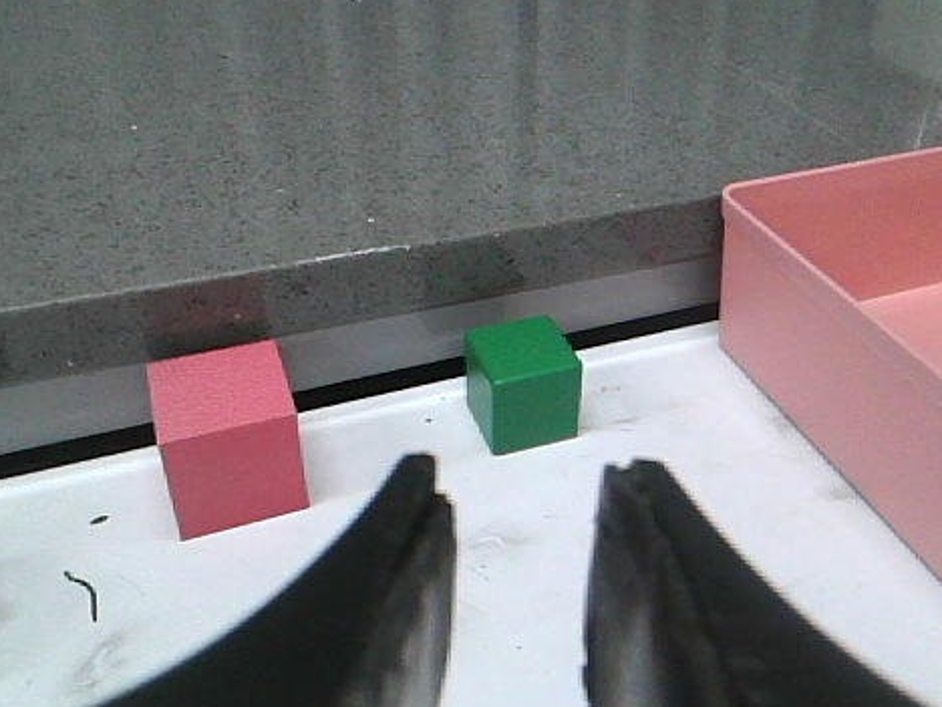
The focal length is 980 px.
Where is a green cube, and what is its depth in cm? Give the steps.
Position in the image: (524, 369)
Opposite edges: (511, 323), (537, 443)
Apparent size = √((537 - 511)² + (443 - 323)²) = 123 px
True size ≈ 6.5 cm
Depth = focal length · true size / apparent size = 980 · 6.5 / 123 = 51.8 cm
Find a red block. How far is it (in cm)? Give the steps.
Position in the image: (224, 403)
Opposite edges: (209, 354), (248, 523)
Apparent size = √((248 - 209)² + (523 - 354)²) = 173 px
True size ≈ 8.2 cm
Depth = focal length · true size / apparent size = 980 · 8.2 / 173 = 46.5 cm
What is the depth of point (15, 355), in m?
0.46
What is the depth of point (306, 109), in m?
0.65
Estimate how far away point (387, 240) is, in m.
0.51
